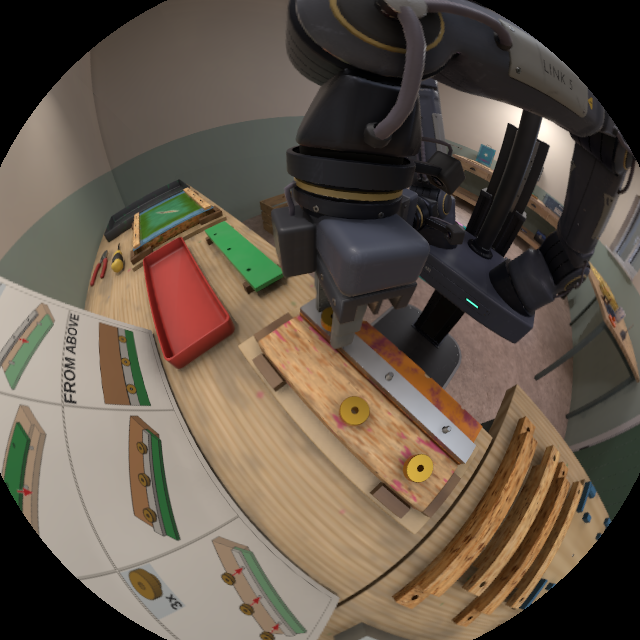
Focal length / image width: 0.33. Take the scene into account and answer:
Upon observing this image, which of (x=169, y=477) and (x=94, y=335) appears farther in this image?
(x=94, y=335)

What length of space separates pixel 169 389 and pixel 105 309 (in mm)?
295

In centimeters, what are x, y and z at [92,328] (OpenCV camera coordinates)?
(-27.3, 1.0, 15.1)

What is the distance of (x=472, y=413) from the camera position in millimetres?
952

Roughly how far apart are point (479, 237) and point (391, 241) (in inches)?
23.19

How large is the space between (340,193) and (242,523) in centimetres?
26.3

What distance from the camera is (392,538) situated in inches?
4.88

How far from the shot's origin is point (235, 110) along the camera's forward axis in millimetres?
1138

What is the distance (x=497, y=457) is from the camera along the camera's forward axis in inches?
6.35

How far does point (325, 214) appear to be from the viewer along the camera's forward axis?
0.311 ft

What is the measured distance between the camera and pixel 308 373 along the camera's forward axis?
201 millimetres

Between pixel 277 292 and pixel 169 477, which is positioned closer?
pixel 169 477

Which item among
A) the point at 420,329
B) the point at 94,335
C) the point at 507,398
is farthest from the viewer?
the point at 420,329

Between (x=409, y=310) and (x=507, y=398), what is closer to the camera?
(x=507, y=398)

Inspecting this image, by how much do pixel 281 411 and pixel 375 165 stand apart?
8.72 inches

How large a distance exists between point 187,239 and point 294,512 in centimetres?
53.7

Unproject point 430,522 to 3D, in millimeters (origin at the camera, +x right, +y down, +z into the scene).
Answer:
(116, 212, 130)

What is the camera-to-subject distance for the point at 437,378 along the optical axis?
841 mm

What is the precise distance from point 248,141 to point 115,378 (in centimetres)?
226.2

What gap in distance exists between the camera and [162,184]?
122.2 cm

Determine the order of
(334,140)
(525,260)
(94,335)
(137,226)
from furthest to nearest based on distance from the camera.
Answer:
(137,226), (525,260), (94,335), (334,140)

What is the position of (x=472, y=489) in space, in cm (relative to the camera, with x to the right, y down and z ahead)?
(17.5, 19.4, 14.4)

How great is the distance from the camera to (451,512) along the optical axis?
0.434 feet
